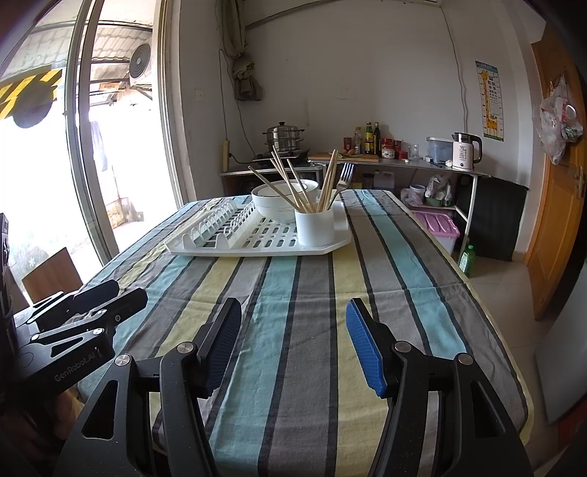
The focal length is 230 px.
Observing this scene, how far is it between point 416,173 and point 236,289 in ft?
5.680

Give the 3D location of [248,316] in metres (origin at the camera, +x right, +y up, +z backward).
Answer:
(-0.054, -0.087, -0.268)

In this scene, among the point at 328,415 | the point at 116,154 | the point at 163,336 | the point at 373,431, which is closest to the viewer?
the point at 373,431

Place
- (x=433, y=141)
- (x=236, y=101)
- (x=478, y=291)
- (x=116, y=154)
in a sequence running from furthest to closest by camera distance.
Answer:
(x=116, y=154), (x=236, y=101), (x=433, y=141), (x=478, y=291)

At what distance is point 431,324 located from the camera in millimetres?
219

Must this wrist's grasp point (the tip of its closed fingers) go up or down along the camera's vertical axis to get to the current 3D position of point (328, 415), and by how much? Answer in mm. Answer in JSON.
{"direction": "down", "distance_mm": 106}

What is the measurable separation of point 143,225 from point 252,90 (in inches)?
97.87

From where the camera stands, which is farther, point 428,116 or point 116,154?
point 116,154

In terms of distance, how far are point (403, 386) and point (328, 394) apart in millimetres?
145

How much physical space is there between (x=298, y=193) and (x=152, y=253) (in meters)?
0.358

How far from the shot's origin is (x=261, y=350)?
0.222 m

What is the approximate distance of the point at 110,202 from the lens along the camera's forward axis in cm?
280.1

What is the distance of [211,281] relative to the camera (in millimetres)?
341

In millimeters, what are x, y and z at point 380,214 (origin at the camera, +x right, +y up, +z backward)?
(220, 79, -528)

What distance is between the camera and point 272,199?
0.450 meters

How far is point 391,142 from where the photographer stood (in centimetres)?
144.1

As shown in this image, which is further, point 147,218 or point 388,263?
point 147,218

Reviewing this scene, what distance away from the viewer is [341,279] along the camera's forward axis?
32.0cm

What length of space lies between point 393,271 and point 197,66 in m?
1.642

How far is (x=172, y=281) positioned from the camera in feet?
1.135

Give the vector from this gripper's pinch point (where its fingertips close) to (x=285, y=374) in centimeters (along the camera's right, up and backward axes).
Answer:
(-0.7, -8.7, -6.4)

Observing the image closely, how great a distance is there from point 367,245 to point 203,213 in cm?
46.9

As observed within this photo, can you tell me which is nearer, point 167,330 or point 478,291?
point 167,330

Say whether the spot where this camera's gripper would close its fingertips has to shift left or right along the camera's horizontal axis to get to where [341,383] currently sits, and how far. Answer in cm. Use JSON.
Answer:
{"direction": "right", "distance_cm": 4.5}

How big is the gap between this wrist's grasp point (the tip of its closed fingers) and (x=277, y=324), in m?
0.138

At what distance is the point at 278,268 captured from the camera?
357 mm

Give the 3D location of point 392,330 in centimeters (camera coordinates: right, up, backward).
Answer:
(11.4, -9.6, -22.5)
